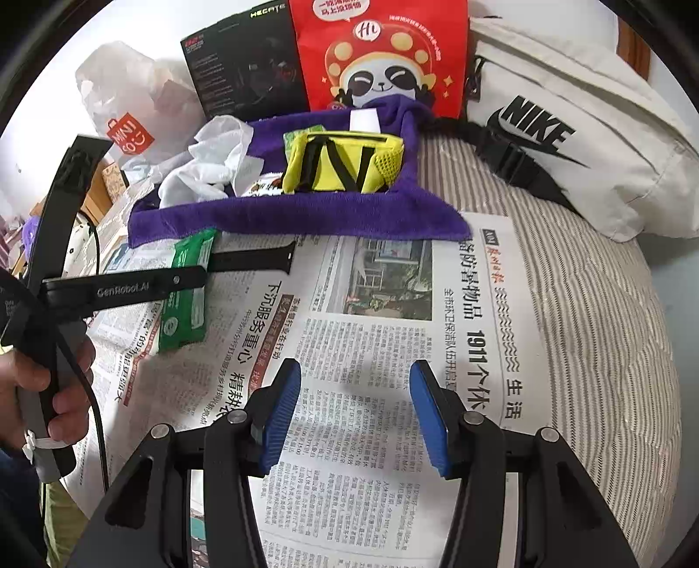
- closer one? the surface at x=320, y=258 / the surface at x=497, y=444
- the surface at x=497, y=444
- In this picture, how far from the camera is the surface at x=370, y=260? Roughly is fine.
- 20cm
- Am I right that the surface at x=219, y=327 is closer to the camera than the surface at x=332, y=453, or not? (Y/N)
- N
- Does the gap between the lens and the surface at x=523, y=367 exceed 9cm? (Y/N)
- Y
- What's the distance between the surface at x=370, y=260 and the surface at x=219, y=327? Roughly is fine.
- 13cm
